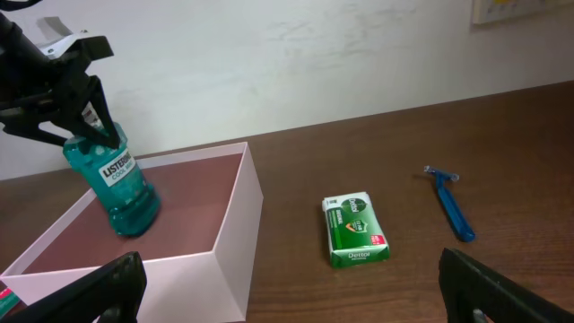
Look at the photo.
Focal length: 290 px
Q: Side offset from my fingertips to the blue razor? I need it in metres. Positive means right.
A: +0.187
Q: Exercise: find the lateral displacement from the fingertips to the green Dettol soap box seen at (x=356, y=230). I need it in metres. Positive means right.
A: +0.073
Q: How far in the gripper's pointing direction does the blue razor lie beyond the fingertips? I need it in metres.
A: 0.207
Q: In image terms, is the bottle left of the end effector? Answer yes or no.
A: yes
Q: Is the gripper going to be short of the green Dettol soap box even after moving 0.073 m in the direction it points? Answer yes or no.
A: yes
Q: Determine if the end effector, advanced 0.3 m along its pointing direction, would still be short of the bottle. Answer yes or no.
A: no
